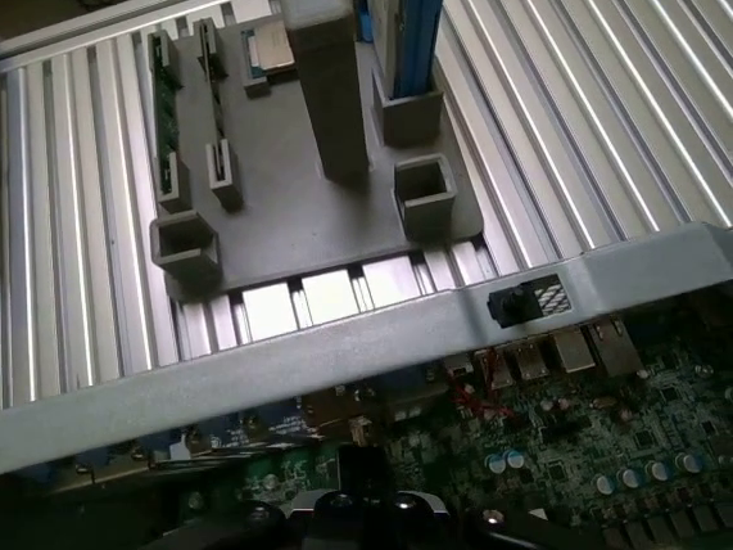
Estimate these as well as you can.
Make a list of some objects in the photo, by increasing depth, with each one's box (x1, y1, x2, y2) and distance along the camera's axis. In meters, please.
- blue plastic part: [137, 429, 181, 451], 0.161 m
- blue plastic part: [74, 447, 109, 469], 0.161 m
- blue plastic part: [15, 464, 55, 484], 0.163 m
- small green circuit board: [181, 441, 340, 522], 0.266 m
- gray rectangular block: [394, 154, 456, 242], 0.314 m
- gray rectangular block: [150, 211, 222, 294], 0.323 m
- gray rectangular block: [372, 69, 443, 148], 0.329 m
- gray rectangular block: [154, 152, 191, 213], 0.332 m
- gray rectangular block: [205, 139, 244, 212], 0.333 m
- gray rectangular block: [194, 18, 227, 78], 0.372 m
- small green circuit board: [150, 33, 181, 194], 0.377 m

